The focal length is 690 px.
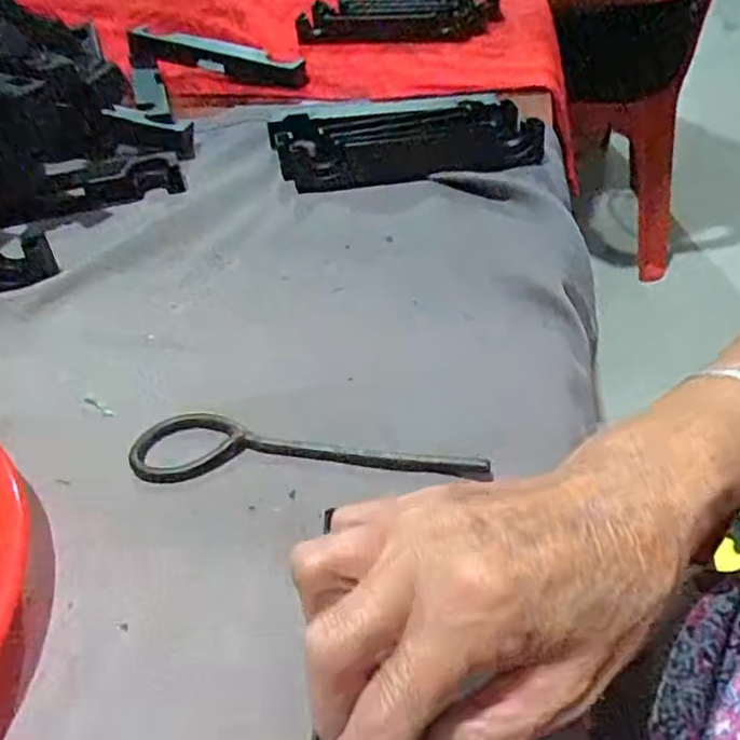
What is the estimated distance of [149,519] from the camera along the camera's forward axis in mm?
324

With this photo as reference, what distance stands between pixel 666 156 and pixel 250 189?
3.575ft

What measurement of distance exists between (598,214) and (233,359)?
1.323 metres

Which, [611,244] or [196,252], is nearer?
[196,252]

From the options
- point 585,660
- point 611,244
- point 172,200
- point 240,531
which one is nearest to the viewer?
point 585,660

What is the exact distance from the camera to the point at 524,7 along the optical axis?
871mm

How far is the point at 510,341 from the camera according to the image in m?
0.404

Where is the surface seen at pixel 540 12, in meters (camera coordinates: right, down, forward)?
(0.213, -0.445, 0.864)

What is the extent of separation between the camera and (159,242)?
49.6 centimetres

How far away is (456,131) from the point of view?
0.542 meters

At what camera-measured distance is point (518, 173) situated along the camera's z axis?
54.4cm

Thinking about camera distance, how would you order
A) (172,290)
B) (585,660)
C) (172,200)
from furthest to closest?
(172,200) > (172,290) > (585,660)

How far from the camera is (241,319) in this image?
0.433 meters

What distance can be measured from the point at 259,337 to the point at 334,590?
22.3 centimetres

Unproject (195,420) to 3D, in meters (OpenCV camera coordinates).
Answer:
(-0.091, 0.026, 0.363)

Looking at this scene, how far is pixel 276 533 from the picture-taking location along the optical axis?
1.032 ft

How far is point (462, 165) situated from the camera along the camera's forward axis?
21.00 inches

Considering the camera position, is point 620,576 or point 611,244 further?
point 611,244

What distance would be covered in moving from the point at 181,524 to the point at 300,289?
18.6 cm

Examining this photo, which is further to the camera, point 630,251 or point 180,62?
point 630,251

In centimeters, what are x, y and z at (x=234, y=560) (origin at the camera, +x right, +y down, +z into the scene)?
(-5.9, 8.3, 30.3)

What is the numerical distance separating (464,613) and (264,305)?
0.291m

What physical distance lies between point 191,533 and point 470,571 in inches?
6.43
